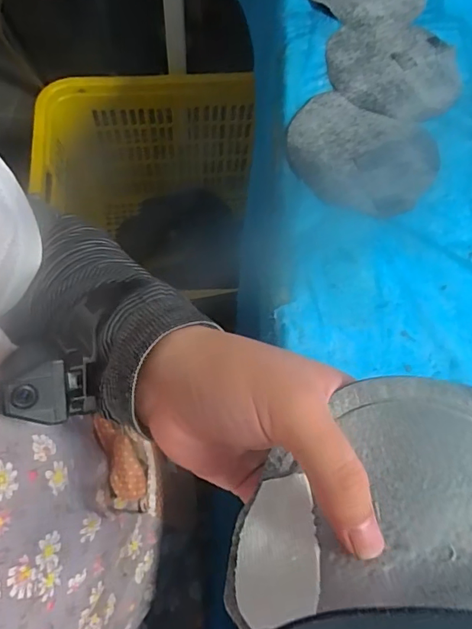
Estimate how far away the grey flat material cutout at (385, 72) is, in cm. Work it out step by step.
Edge pixels: (327, 73), (459, 73)
Real size ~ 14.9 cm
Apparent size = 459 - 327 = 132 px
Focal length ~ 470 px
Depth = focal length * real size / apparent size = 470 * 14.9 / 132 = 53.1 cm
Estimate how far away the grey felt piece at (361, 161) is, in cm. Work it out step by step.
Edge pixels: (287, 128), (431, 186)
Real size ~ 15.6 cm
Apparent size = sqrt((431 - 287)**2 + (186 - 128)**2) = 155 px
Depth = focal length * real size / apparent size = 470 * 15.6 / 155 = 47.3 cm
